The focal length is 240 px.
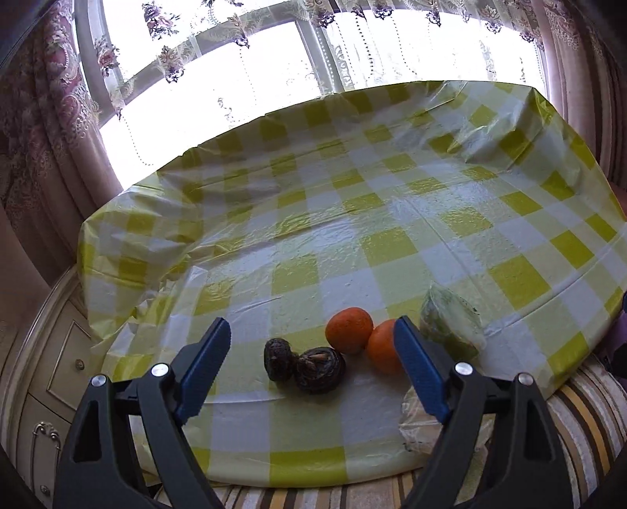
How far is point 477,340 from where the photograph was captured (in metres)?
0.128

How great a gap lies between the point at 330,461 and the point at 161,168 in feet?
2.275

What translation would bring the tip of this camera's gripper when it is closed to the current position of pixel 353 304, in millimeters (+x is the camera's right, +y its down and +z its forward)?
(39, 9, 94)

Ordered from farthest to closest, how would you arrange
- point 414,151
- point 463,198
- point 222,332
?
point 414,151, point 463,198, point 222,332

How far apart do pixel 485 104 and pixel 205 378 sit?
0.598 metres

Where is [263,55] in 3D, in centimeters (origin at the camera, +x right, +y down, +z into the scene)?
(-12.9, -53.5, 46.3)

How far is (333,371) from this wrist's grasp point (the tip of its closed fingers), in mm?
57

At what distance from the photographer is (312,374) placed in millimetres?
161

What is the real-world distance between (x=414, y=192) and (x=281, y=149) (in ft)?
1.102

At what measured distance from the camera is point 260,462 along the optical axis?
0.131 meters

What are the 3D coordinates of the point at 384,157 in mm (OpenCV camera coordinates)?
(150, -209, 455)

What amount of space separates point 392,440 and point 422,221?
0.250 meters

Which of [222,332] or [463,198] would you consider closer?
[222,332]

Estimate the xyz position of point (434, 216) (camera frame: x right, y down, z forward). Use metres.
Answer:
(0.159, -0.054, 0.285)

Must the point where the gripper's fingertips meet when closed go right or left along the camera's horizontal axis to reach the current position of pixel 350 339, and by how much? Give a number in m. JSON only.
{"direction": "right", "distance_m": 0.028}

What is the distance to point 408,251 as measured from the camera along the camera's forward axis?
0.253 metres

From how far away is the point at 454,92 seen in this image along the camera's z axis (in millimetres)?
409

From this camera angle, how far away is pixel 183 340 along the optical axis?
0.818 feet

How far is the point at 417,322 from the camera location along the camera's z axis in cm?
18.7

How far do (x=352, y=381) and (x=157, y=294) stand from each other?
33.8 cm

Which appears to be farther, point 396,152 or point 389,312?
point 396,152

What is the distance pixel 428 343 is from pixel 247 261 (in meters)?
0.289

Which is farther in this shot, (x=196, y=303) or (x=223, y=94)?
(x=223, y=94)

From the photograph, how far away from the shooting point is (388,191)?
368mm

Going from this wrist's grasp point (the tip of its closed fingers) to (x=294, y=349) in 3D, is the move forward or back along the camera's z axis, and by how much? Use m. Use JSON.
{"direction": "forward", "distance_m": 0.076}

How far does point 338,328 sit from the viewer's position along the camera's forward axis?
0.171m

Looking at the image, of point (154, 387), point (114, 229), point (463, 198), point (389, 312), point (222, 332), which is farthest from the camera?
point (114, 229)
